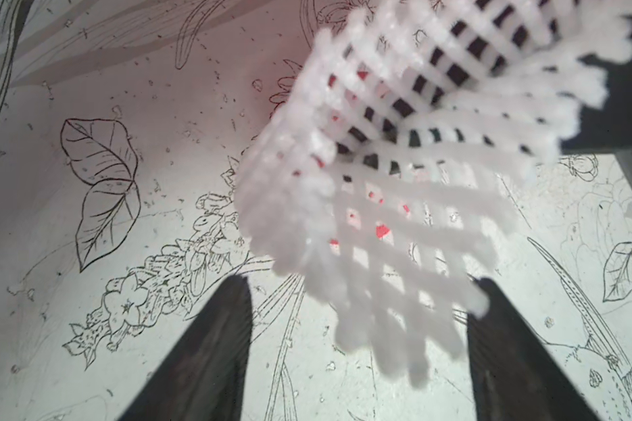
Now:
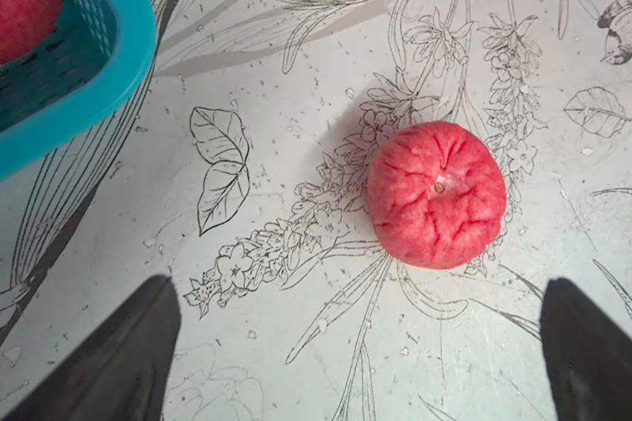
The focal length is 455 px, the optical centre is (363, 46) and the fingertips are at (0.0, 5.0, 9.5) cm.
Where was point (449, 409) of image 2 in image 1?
[382, 420]
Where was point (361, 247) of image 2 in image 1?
[277, 259]
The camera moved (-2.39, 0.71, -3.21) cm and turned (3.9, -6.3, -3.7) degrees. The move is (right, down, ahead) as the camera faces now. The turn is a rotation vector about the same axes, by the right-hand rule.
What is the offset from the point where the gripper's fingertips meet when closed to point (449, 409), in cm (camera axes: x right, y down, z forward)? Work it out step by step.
Same point in image 1: (382, 420)
Lens distortion: small
Without the rotation = (382, 420) rotated by (-3.9, 6.3, 3.7) degrees = (408, 481)
Shift in y = 481 - 409 = 72 px
Pixels from centre = 481 - 46 = 435 px
Depth = (focal length * move down - pixels from centre * move ahead) / shift = (455 * 0.71 - 435 * (-3.21)) / 72 = (323.05 - (-1396.35)) / 72 = 1719.4 / 72 = 23.9 cm
Right of the camera ≈ 4.6 cm
Down from the camera ≈ 17.9 cm
Offset = (right, down, depth) - fingertips = (4.6, 17.9, 23.9) - (0.0, 5.0, 9.5) = (4.6, 12.9, 14.4) cm
If I closed now, would that point be between the fingertips? no
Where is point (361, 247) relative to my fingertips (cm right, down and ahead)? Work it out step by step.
Same point in image 1: (277, 259)
Lens distortion: small
Without the rotation = (277, 259) rotated by (-3.9, 6.3, 3.7) degrees = (311, 290)
Shift in x = 311 - 361 = -50 px
Pixels from centre = 311 - 363 = -52 px
Depth = (focal length * move right - pixels from centre * move ahead) / shift = (455 * (-2.39) - (-52) * (-3.21)) / (-50) = (-1087.45 - 166.92) / (-50) = -1254.37 / (-50) = 25.1 cm
Right of the camera ≈ -0.1 cm
Down from the camera ≈ 10.5 cm
Offset = (right, down, depth) - fingertips = (-0.1, 10.5, 25.1) - (0.0, 5.0, 9.5) = (-0.1, 5.5, 15.6) cm
If I closed now, would that point be between the fingertips? no
